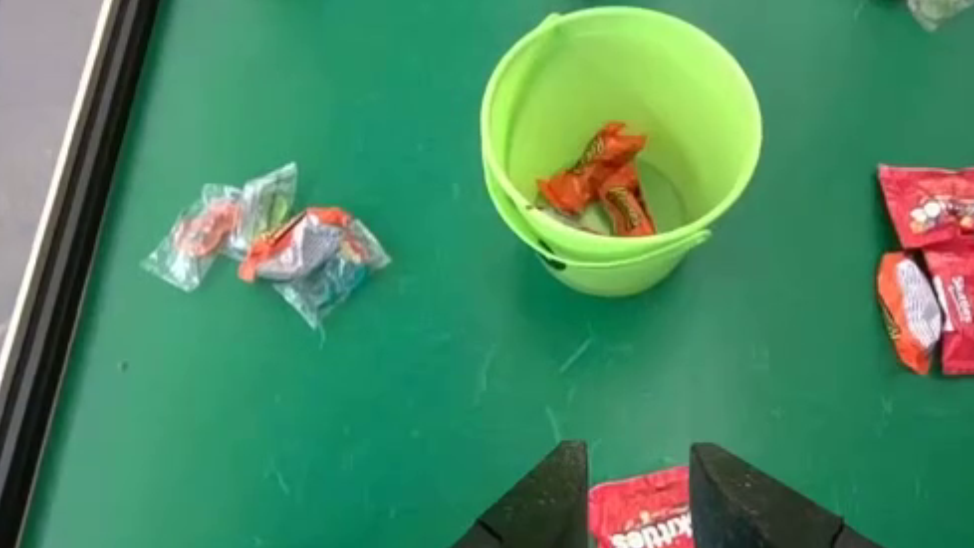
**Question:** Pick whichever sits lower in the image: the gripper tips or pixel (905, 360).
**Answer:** the gripper tips

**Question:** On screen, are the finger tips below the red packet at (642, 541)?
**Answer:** no

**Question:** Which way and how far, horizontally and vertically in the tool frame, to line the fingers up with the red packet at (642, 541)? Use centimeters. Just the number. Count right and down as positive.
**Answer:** [2.3, 17.5]

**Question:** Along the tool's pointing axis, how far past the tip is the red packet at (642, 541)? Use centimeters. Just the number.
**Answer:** 22.2

